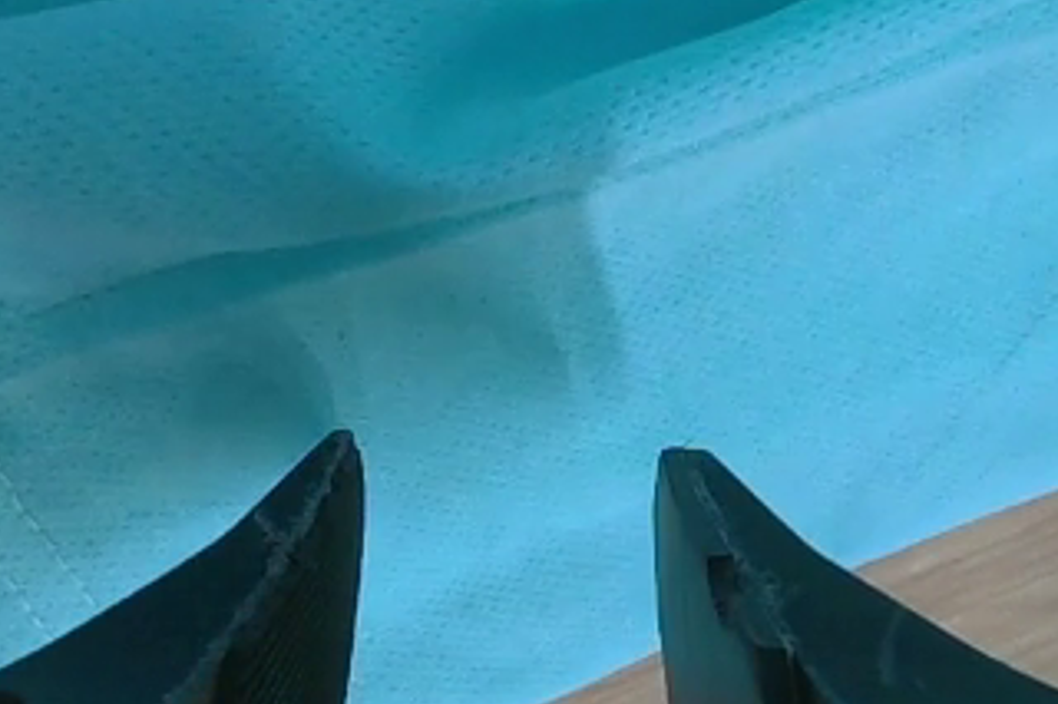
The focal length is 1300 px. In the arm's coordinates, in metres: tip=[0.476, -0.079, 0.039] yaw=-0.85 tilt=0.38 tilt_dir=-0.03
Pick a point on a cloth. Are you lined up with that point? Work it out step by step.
Cloth: at (907, 4)
Spot straight below the gripper: (488, 390)
Offset right in the image ~ 0.045 m
Offset up in the image ~ 0.047 m
Image right, in the arm's axes = (cos(yaw), sin(yaw)) = (cos(-0.85), sin(-0.85)) = (0.660, -0.751)
Image up, in the arm's axes = (-sin(yaw), cos(yaw)) = (0.751, 0.660)
Move = offset right * image right + offset up * image up = 0.045 * (0.660, -0.751) + 0.047 * (0.751, 0.660) = (0.065, -0.003) m
New position = tip + move = (0.476, -0.079) + (0.065, -0.003) = (0.541, -0.082) m
Distance to move = sqrt(0.065**2 + (-0.003)**2) = 0.065 m
Lined up (within 0.02 m)? 0.065 >= 0.02, so no
